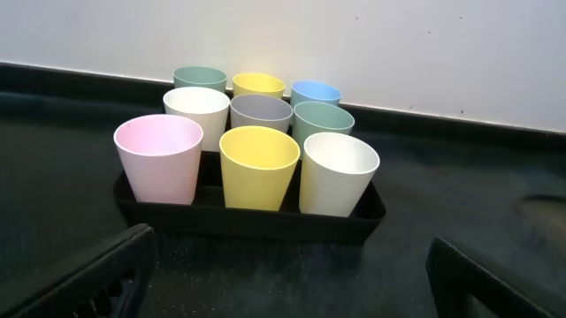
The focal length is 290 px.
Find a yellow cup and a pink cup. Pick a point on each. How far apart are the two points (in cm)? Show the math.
Yellow cup: pixel (260, 151), depth ≈ 30.2 cm
Pink cup: pixel (157, 140), depth ≈ 28.4 cm
Offset across the image ≈ 10.2 cm
Depth offset = 30.2 − 28.4 = 1.8 cm
Straight-line distance = √(offset across the image² + depth offset²) = √(10.2² + 1.8²) = 10.4 cm
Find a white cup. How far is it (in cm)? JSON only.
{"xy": [340, 159], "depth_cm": 31.2}
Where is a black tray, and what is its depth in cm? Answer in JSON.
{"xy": [203, 217], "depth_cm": 26.1}
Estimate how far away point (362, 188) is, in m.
0.272
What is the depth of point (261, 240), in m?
0.288
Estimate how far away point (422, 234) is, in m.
0.331
